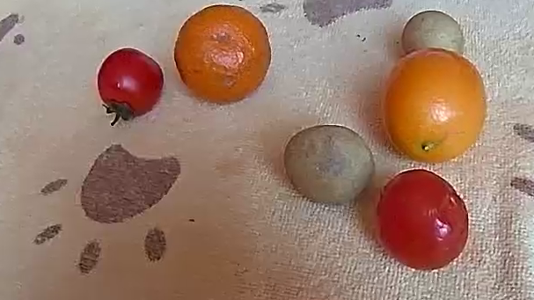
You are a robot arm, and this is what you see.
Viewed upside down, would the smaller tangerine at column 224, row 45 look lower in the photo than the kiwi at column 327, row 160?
yes
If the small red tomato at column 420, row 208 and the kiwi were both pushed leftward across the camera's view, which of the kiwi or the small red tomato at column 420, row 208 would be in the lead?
the kiwi
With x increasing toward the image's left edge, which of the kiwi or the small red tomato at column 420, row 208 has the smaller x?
the small red tomato
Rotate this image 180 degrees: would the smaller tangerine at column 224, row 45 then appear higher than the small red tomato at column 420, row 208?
no
